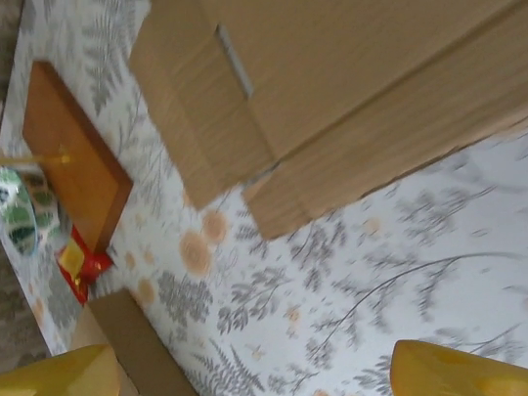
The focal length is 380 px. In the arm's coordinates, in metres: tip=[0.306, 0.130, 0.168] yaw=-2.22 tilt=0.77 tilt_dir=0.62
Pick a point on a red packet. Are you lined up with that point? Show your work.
Red packet: at (81, 266)
Spot straight below the gripper: (448, 231)
Offset right in the image ≈ -0.396 m
Offset up in the image ≈ -0.105 m
Image right, in the arm's axes = (cos(yaw), sin(yaw)) = (cos(-2.22), sin(-2.22)) = (-0.605, -0.797)
Image up, in the arm's axes = (-sin(yaw), cos(yaw)) = (0.797, -0.605)
Move = offset right · image right + offset up · image up = -0.396 · (-0.605, -0.797) + (-0.105) · (0.797, -0.605) = (0.156, 0.379) m
Target = tip + move = (0.306, 0.130) + (0.156, 0.379) = (0.462, 0.509) m
Distance to move = √(0.156² + 0.379²) = 0.410 m
Lined up (within 0.02 m)? 0.410 ≥ 0.02, so no
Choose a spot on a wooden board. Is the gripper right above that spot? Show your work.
Wooden board: at (92, 185)
Spot straight below the gripper: (448, 231)
Offset right in the image ≈ -0.349 m
Offset up in the image ≈ -0.001 m
Image right, in the arm's axes = (cos(yaw), sin(yaw)) = (cos(-2.22), sin(-2.22)) = (-0.605, -0.797)
Image up, in the arm's axes = (-sin(yaw), cos(yaw)) = (0.797, -0.605)
Move = offset right · image right + offset up · image up = -0.349 · (-0.605, -0.797) + (-0.001) · (0.797, -0.605) = (0.210, 0.279) m
Target = tip + move = (0.306, 0.130) + (0.210, 0.279) = (0.516, 0.409) m
Distance to move = √(0.210² + 0.279²) = 0.349 m
Lined up (within 0.02 m)? 0.349 ≥ 0.02, so no
